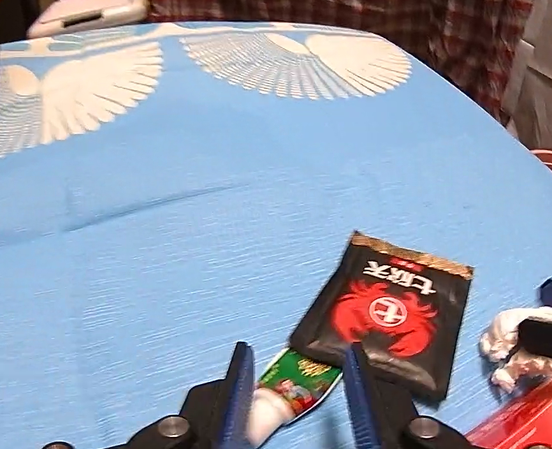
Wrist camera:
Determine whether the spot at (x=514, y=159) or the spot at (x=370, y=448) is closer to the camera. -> spot at (x=370, y=448)
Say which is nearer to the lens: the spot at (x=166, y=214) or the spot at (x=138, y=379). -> spot at (x=138, y=379)
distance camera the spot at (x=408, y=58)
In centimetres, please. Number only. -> 44.5
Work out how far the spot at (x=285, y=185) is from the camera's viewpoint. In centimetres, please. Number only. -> 25.3
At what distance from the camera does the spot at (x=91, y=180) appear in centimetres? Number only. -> 24.1
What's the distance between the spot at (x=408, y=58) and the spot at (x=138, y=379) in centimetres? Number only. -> 46.0
